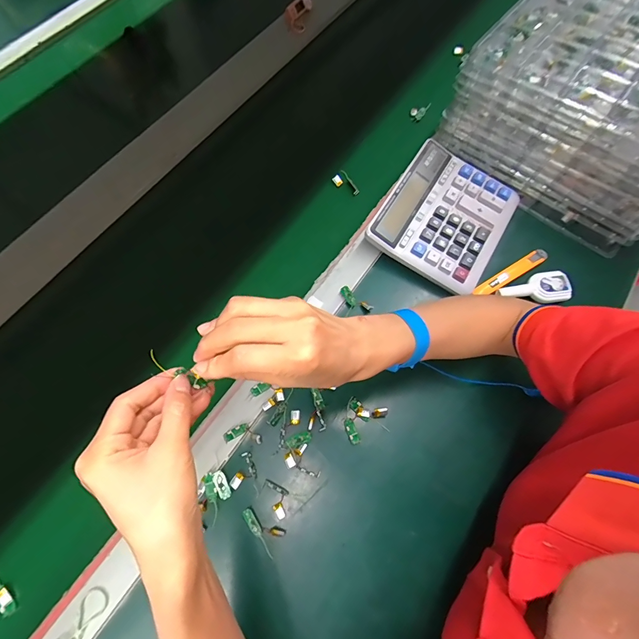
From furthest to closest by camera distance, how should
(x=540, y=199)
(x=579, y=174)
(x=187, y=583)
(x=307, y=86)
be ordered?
1. (x=307, y=86)
2. (x=540, y=199)
3. (x=579, y=174)
4. (x=187, y=583)

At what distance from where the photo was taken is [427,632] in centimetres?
34.4

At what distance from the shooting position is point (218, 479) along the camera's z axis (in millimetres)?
386

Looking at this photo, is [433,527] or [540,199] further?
[540,199]

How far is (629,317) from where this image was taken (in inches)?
11.02

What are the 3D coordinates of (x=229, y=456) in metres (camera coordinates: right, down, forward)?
(-0.100, 0.153, 0.402)

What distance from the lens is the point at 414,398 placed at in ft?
1.40

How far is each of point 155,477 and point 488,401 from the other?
0.36 m

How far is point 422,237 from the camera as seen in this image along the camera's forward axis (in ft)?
1.53

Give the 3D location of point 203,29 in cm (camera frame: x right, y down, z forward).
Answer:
(-50.8, -126.4, 156.9)

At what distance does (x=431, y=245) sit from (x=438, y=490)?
0.29m

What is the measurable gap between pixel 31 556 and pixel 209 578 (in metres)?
0.28

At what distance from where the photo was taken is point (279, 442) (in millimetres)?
400

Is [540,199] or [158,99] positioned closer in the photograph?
[540,199]

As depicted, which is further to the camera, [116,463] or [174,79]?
[174,79]

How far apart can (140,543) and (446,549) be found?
299 millimetres

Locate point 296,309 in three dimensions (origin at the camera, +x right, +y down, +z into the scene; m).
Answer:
(-0.016, -0.007, 0.248)

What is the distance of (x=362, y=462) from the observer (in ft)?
1.31

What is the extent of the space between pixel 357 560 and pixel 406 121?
2.042ft

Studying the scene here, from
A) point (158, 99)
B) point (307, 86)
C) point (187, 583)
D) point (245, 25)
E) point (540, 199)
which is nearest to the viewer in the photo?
point (187, 583)

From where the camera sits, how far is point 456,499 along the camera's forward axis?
1.268ft

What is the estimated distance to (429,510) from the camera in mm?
383

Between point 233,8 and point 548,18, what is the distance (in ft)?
4.90
